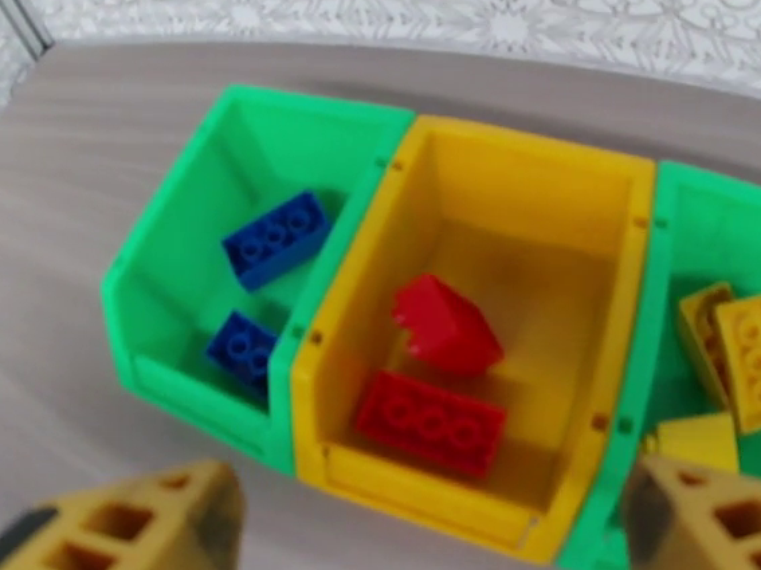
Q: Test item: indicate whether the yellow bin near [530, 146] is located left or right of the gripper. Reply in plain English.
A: Going by the photo, right.
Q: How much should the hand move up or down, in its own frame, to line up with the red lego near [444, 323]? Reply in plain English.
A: It's 2.8 inches down in the gripper's frame.
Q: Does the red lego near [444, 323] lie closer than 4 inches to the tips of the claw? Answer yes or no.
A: no
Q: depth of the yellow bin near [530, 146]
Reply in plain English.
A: Its depth is about 10.2 inches.
